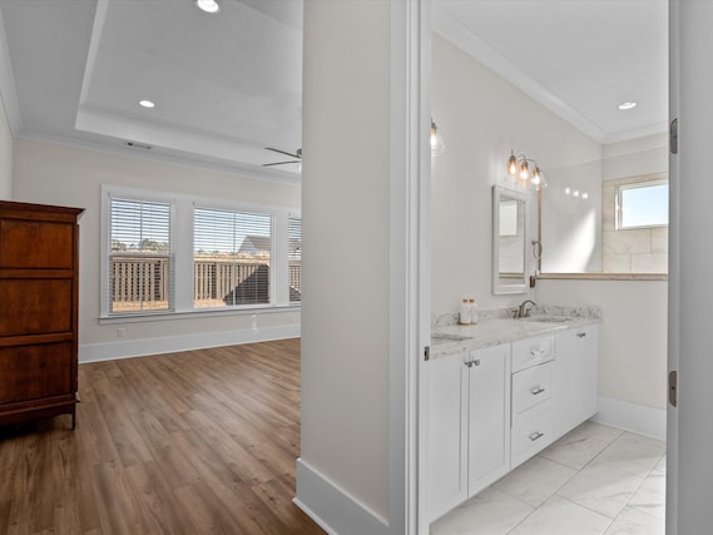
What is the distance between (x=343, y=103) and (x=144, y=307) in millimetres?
5090

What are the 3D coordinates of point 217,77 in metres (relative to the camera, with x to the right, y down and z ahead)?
(-1.31, -1.80, 3.80)

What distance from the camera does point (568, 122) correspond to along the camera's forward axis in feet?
13.6

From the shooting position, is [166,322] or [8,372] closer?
[8,372]

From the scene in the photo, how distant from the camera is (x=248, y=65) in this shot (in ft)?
11.8

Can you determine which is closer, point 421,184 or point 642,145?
point 421,184

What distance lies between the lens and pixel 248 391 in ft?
13.1

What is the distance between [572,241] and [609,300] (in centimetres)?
93

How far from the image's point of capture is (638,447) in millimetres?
2756

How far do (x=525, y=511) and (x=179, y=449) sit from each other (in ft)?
7.03

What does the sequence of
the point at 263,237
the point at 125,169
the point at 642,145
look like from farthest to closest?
1. the point at 263,237
2. the point at 125,169
3. the point at 642,145

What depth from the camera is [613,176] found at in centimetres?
392

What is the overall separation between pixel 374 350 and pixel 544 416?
1553 millimetres

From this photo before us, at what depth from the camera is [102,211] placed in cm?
529

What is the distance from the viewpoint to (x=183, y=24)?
2.97 m

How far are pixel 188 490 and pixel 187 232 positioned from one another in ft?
14.8

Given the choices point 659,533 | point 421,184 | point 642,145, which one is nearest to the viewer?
point 421,184

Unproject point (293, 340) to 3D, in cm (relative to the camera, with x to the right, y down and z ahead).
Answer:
(-108, 126, 695)

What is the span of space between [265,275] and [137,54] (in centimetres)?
406

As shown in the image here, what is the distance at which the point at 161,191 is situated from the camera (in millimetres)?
5752

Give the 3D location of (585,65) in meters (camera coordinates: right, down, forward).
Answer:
(1.91, -1.67, 3.31)

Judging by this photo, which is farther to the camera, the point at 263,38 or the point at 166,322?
the point at 166,322

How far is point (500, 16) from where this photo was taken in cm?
272
